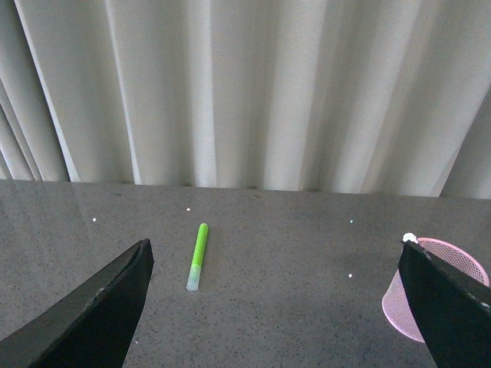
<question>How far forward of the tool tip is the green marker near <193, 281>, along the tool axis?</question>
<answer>About 23.1cm along the axis.</answer>
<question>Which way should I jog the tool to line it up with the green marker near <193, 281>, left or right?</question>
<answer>That's left.</answer>
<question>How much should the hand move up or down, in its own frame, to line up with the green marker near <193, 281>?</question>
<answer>Go 26.2cm down.</answer>
